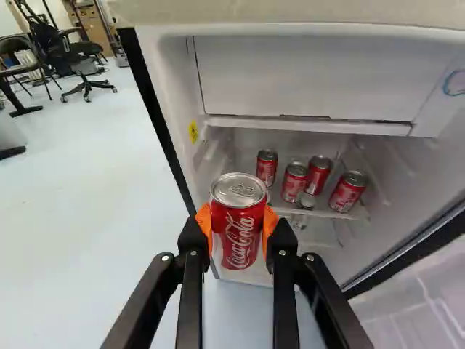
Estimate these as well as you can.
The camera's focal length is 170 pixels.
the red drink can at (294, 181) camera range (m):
0.42
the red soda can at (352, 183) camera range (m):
0.39
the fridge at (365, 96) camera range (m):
0.24
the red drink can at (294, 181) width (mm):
52
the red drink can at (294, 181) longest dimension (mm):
107
